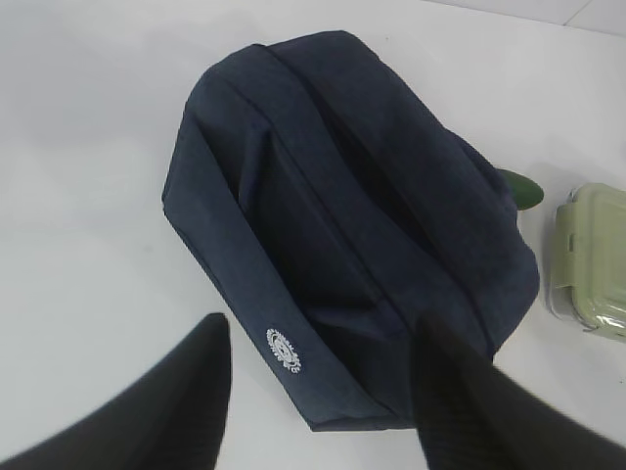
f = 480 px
Does the lunch bag at (342, 216) appear on the left or right relative to the tool tip? Reply in plain English. Right, that's it.
How far back from the lens is the lunch bag at (342, 216) (inches)? Reply in plain English. 8.6 inches, roughly.
